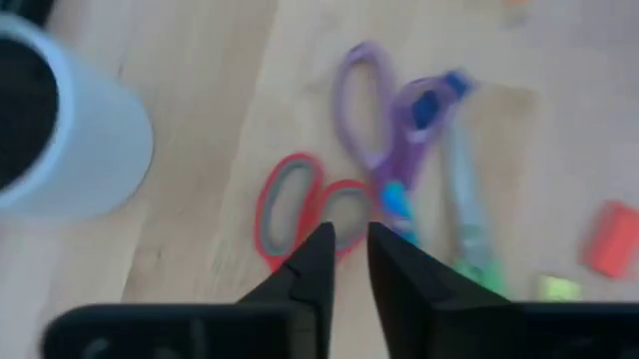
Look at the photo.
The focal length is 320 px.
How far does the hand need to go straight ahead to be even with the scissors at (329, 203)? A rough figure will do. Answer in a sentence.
The fingertips would draw level with the scissors at (329, 203) after a forward move of 10 cm.
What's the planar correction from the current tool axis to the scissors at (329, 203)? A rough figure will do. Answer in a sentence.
To center the scissors at (329, 203) on the tool axis, the gripper moves 1 cm to the left and 3 cm down.
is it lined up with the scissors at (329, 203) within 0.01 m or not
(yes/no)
No.
